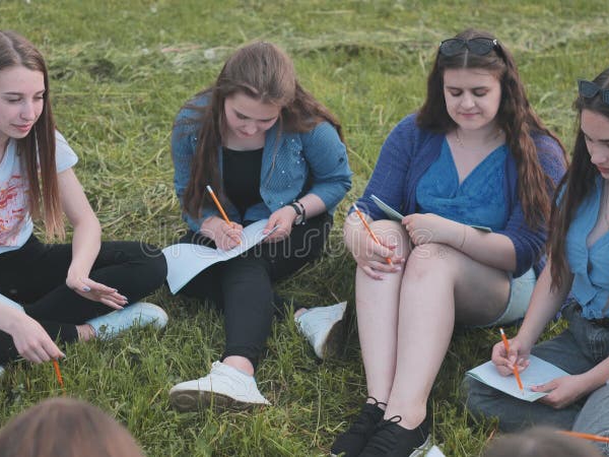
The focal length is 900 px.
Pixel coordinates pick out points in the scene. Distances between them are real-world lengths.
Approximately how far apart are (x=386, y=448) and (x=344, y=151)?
54.7 inches

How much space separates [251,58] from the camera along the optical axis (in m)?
3.31

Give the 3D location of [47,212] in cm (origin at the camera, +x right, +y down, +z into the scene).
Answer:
(-92, -6, 321)

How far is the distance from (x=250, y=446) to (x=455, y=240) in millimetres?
973

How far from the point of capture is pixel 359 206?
3370 millimetres

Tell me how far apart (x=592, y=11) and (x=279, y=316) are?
5699 mm

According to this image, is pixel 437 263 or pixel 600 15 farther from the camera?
pixel 600 15

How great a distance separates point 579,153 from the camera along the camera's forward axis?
284 centimetres

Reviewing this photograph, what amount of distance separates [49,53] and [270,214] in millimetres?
3083

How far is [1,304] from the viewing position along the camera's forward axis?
2892 mm

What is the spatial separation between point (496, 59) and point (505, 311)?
89 centimetres

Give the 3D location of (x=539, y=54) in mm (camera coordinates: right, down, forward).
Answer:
(1738, -1288, 6674)

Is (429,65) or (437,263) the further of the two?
(429,65)

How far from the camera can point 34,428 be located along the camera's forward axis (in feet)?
4.59

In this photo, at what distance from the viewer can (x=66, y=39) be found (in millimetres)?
6514

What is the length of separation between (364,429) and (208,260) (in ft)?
3.14

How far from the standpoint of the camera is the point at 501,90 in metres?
3.14

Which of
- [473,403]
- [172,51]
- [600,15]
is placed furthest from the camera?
[600,15]

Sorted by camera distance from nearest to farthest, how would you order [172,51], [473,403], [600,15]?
[473,403], [172,51], [600,15]

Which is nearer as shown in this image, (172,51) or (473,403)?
(473,403)

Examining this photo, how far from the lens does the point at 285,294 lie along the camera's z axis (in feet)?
12.1

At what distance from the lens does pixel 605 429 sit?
2.53 m

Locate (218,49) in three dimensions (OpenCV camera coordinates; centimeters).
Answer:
(-61, -128, 640)
